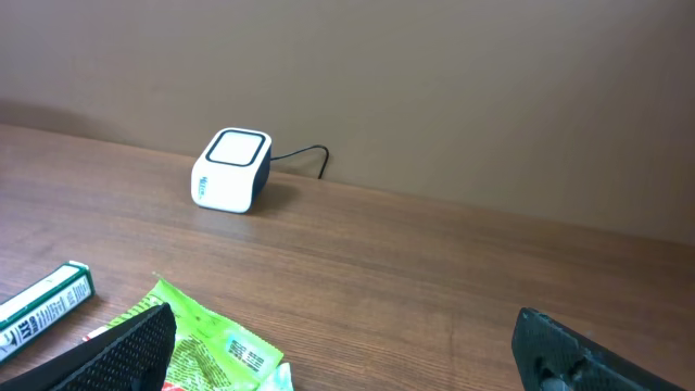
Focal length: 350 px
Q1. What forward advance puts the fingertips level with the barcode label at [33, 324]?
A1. Around 13.4 cm to go.

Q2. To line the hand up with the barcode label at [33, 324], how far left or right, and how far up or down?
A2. Jog 24.6 cm to the left and 13.6 cm down.

